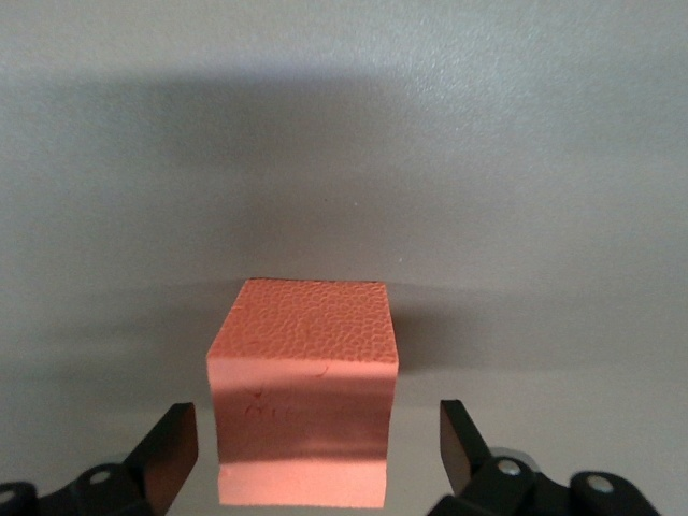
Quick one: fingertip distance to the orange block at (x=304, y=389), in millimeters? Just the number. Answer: 34
